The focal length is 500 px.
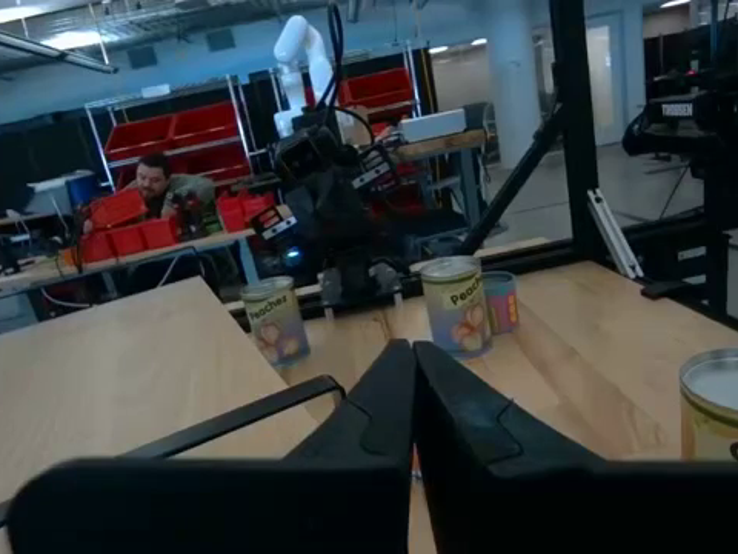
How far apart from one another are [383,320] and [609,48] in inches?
189.00

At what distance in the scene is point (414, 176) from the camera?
8.748 ft

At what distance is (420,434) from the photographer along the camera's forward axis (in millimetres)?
90

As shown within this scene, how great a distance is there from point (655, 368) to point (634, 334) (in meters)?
0.074

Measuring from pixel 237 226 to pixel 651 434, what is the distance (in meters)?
2.201

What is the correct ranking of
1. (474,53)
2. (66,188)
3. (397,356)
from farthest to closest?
(474,53) > (66,188) > (397,356)

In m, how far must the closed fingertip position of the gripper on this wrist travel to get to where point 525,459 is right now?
0.051

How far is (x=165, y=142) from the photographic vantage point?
3968 millimetres

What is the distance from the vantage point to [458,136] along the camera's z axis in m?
2.223

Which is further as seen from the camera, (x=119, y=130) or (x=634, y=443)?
(x=119, y=130)

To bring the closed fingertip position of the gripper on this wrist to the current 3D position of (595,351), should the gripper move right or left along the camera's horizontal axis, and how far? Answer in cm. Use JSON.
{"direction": "right", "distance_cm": 22.3}

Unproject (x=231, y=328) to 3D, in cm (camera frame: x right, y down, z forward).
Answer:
(-9.2, 3.4, 33.2)

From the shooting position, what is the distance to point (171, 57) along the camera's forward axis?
439.5 centimetres

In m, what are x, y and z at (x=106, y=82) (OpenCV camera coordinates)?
(-2.304, -1.710, 4.382)

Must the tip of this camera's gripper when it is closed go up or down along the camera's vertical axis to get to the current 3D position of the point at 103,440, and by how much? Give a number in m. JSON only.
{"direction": "down", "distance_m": 0.053}

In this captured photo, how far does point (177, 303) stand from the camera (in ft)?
1.414

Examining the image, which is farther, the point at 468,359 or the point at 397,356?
the point at 468,359

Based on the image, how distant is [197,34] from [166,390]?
4883 mm

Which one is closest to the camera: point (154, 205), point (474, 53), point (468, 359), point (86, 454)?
point (86, 454)

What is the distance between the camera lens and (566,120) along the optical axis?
715mm

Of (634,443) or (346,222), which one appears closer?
(634,443)

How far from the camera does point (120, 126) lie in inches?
160.57

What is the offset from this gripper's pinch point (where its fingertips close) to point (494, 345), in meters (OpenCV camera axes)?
(0.132, 0.059, 0.459)

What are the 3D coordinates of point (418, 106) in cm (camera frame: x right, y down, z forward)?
(40.3, -136.5, 400.3)

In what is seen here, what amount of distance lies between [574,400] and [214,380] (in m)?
0.319

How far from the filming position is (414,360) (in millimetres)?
92

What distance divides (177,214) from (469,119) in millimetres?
1440
